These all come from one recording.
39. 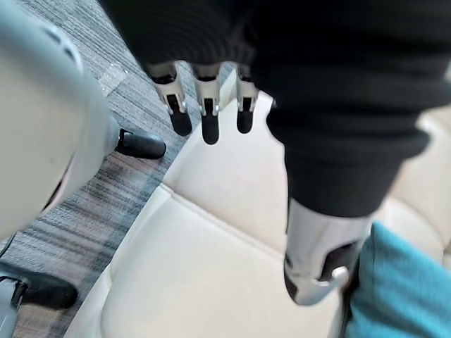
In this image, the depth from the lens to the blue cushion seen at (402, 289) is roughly 281 millimeters.
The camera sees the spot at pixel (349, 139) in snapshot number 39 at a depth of 49 millimeters.
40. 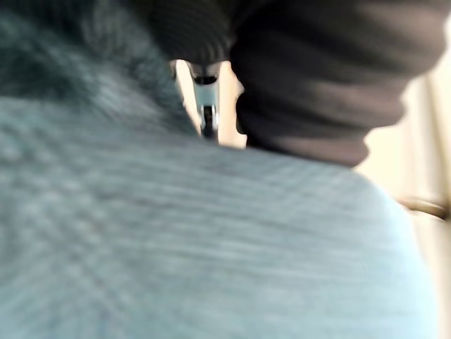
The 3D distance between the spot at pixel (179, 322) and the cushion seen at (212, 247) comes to 17 millimeters.
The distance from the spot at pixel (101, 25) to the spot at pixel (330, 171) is 79 millimeters.
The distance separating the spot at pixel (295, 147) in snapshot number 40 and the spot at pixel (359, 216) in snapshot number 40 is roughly 25 millimeters.
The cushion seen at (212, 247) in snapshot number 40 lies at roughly 51 millimeters from the camera.
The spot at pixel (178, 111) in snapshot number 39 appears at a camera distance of 160 millimeters.
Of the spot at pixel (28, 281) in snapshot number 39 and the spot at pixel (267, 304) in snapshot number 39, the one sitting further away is the spot at pixel (28, 281) in snapshot number 39.
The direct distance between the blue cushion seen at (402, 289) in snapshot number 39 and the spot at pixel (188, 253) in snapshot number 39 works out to 281 millimeters.
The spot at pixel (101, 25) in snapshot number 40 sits 63 millimeters from the camera.
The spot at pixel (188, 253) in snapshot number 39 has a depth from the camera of 243 millimeters.
